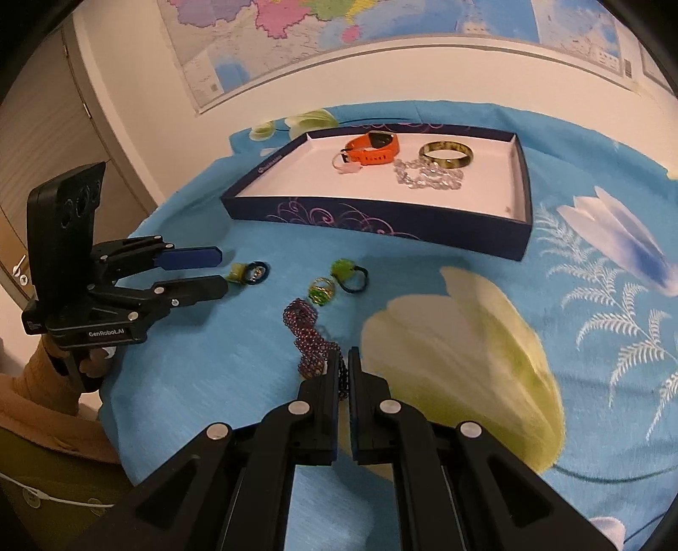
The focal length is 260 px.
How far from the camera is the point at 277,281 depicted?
19.1 cm

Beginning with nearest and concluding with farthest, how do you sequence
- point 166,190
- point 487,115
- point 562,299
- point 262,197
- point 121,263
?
point 562,299 → point 121,263 → point 262,197 → point 487,115 → point 166,190

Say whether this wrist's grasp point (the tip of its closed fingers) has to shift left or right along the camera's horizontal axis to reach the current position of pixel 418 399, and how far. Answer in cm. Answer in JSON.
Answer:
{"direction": "right", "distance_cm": 3.6}

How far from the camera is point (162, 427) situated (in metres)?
0.133

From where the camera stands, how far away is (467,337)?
0.124 metres

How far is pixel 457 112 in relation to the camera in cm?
27.4

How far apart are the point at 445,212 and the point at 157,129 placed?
109.3cm

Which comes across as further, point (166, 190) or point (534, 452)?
point (166, 190)

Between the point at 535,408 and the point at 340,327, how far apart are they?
4.58 inches

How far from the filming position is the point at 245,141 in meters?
0.513

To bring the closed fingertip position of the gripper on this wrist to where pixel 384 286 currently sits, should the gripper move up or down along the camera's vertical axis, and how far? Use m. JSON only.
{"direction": "up", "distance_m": 0.041}

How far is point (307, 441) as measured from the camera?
6.7 cm

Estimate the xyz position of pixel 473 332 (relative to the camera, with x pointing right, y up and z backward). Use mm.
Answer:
(70, -21, -124)

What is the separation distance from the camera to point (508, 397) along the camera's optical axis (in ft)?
0.319

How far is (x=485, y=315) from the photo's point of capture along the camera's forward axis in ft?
0.419

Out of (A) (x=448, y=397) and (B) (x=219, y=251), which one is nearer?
(A) (x=448, y=397)

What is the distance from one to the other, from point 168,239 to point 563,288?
1.440 ft

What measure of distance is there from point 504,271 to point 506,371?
0.066 metres

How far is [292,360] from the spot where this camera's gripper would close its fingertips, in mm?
33

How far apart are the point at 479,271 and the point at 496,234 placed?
0.026 m

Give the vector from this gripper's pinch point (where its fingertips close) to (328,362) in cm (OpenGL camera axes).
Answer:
(-0.6, 0.7, 2.1)

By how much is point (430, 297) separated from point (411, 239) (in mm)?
53

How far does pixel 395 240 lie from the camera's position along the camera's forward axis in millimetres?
183

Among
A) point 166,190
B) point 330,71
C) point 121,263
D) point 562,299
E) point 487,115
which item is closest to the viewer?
point 562,299

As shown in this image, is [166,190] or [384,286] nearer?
[384,286]

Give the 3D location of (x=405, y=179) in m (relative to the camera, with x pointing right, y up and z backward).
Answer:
(0.062, 0.110, -0.230)

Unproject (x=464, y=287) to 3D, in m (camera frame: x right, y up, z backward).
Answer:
(0.074, 0.004, -0.143)
